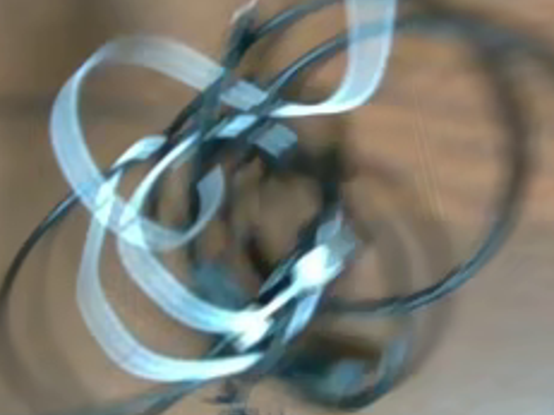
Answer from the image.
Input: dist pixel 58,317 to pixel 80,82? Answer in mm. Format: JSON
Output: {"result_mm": 125}
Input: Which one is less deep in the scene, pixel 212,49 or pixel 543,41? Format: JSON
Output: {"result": "pixel 543,41"}
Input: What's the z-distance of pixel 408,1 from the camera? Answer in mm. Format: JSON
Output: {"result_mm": 317}
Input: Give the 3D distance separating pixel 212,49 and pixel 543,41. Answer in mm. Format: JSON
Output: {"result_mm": 167}
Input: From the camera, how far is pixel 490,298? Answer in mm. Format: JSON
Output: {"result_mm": 275}
